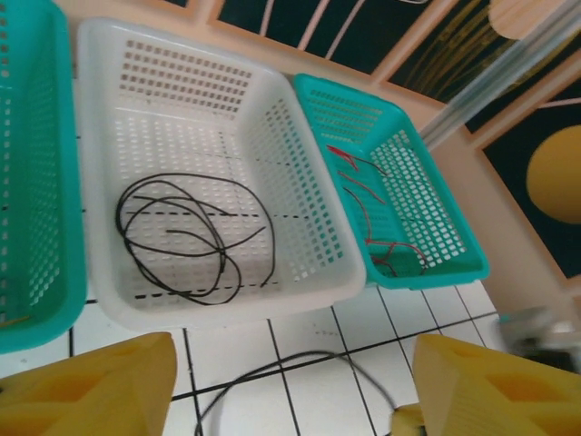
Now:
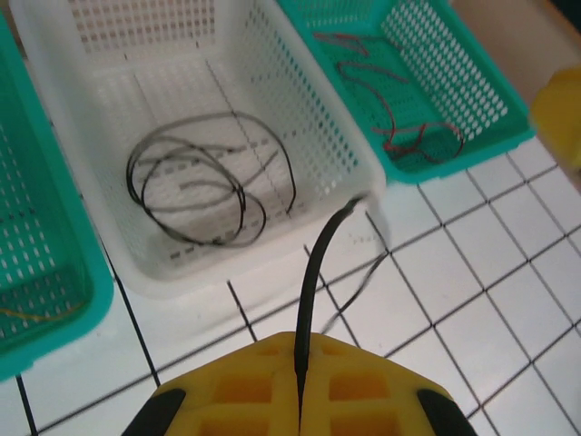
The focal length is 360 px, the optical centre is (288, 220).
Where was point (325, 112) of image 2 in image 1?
[321, 203]
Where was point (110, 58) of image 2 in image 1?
[138, 100]
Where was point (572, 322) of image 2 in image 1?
out of view
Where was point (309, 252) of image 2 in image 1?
[272, 329]
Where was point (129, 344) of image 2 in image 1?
hidden
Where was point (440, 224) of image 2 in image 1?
[396, 338]
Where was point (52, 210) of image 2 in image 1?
[33, 211]
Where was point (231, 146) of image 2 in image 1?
[224, 210]
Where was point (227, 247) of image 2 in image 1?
[196, 302]
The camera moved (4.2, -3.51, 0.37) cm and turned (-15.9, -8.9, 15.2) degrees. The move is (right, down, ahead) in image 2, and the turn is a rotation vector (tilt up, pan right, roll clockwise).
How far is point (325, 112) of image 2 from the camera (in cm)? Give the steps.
Match in image 1: (321, 203)
Lens distortion: small
With the camera's turn undone = (321, 203) rotated by (15.9, 8.9, -15.2) degrees = (362, 81)
Disparity in x = 362 - 325 = 37 px
Pixels from centre = 362 - 288 = 74 px
Depth = (focal length * move right - pixels from centre * move ahead) / disparity = (360 * 4.2 - 74 * 0.37) / 37 = (1512 - 27.38) / 37 = 1484.62 / 37 = 40.1 cm
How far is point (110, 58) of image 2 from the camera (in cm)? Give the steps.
Match in image 1: (138, 100)
Lens distortion: small
With the camera's turn undone = (138, 100) rotated by (15.9, 8.9, -15.2) degrees = (145, 29)
Disparity in x = 145 - 110 = 35 px
Pixels from centre = 145 - 288 = -143 px
Depth = (focal length * move right - pixels from centre * move ahead) / disparity = (360 * 4.2 - (-143) * 0.37) / 35 = (1512 - (-52.91)) / 35 = 1564.91 / 35 = 44.7 cm
